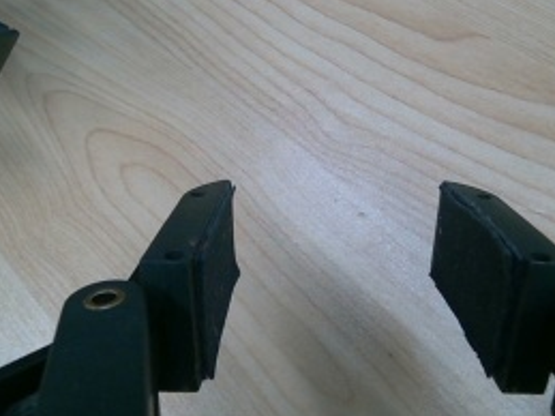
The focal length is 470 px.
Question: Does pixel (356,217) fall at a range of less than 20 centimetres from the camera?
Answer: yes

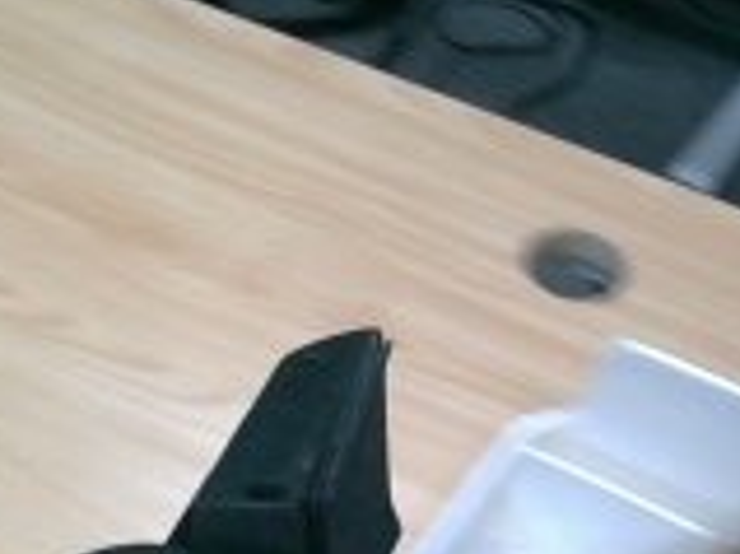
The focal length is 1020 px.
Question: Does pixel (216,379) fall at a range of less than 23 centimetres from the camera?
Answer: no

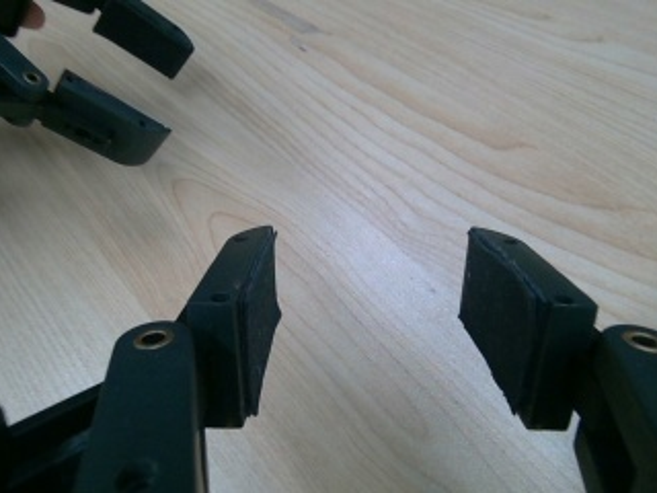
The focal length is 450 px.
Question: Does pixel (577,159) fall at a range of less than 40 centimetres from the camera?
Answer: yes

